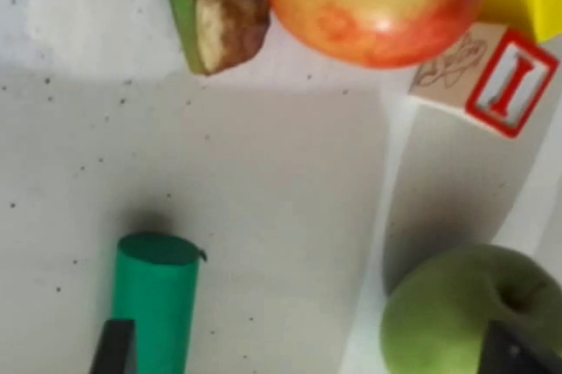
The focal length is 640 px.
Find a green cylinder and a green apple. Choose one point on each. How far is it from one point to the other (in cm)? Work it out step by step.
Green cylinder: pixel (158, 304), depth ≈ 21.5 cm
Green apple: pixel (433, 340), depth ≈ 23.0 cm
Gap across the image ≈ 9.9 cm
Depth gap = 23.0 - 21.5 = 1.5 cm
Straight-line distance = √(gap across the image² + depth gap²) = √(9.9² + 1.5²) = 10.0 cm
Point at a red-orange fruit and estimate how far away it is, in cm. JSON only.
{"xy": [377, 8], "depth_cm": 16.0}
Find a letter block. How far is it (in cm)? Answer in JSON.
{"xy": [487, 78], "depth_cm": 21.6}
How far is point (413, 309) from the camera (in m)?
0.239
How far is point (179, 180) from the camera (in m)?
0.225
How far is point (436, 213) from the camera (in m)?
0.271
